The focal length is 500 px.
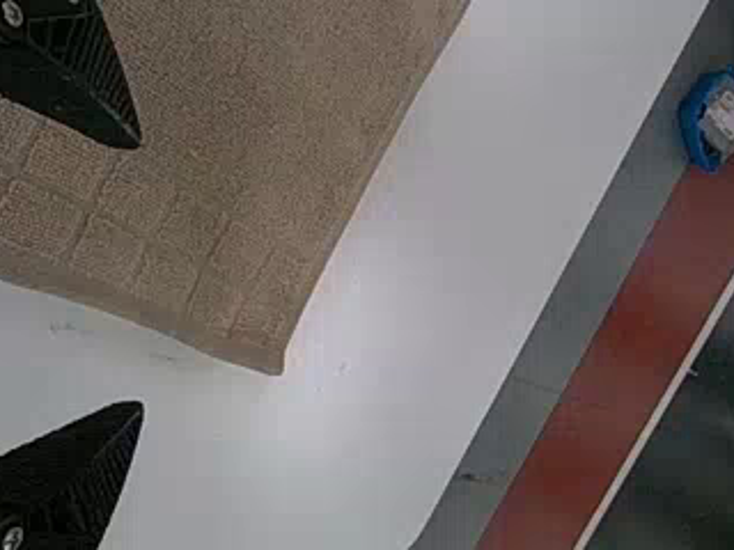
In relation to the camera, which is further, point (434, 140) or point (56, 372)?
point (434, 140)

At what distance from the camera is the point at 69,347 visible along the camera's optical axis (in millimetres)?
232

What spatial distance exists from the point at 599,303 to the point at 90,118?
2.091m

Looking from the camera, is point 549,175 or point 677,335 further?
point 677,335

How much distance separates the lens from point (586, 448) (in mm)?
2327

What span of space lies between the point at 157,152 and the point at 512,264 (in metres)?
0.262

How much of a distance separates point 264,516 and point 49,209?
0.795 ft

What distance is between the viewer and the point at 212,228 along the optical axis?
9.68 inches

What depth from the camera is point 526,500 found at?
2.219 metres

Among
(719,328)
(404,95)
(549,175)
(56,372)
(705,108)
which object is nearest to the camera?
(56,372)

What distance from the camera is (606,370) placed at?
2.189 metres

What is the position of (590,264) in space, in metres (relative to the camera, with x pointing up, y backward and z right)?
(0.038, -1.870, 0.817)

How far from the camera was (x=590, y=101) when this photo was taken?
0.363 metres

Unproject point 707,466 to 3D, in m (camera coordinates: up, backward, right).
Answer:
(-1.214, -3.254, 2.149)

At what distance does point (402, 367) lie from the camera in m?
0.354

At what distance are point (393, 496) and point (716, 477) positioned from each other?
3.976m

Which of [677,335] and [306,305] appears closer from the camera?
[306,305]

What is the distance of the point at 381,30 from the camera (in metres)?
0.256

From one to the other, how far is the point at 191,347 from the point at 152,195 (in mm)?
86

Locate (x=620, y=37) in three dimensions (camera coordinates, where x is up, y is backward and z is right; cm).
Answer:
(16.7, -35.7, 17.8)

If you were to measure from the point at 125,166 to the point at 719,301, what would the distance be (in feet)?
9.760

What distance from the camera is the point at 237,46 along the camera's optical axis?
0.739ft

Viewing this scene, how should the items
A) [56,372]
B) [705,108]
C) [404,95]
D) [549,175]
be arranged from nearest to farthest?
[56,372] < [404,95] < [549,175] < [705,108]
